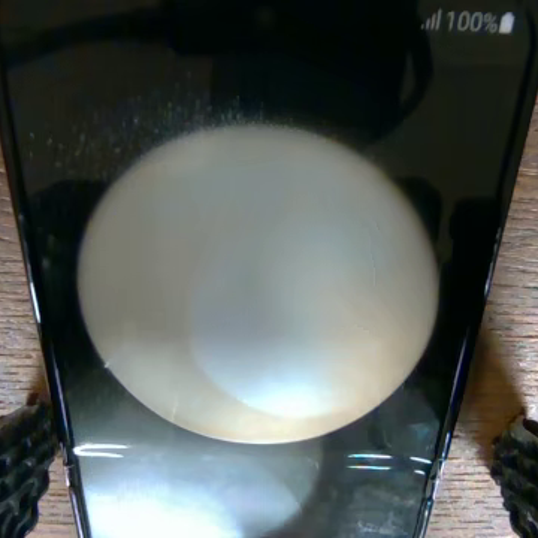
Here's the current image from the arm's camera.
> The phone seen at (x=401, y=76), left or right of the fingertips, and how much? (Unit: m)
Right 0.017 m
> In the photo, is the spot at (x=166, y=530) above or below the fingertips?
Below
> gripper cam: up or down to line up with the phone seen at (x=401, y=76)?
Up
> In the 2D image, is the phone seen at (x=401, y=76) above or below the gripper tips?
Above
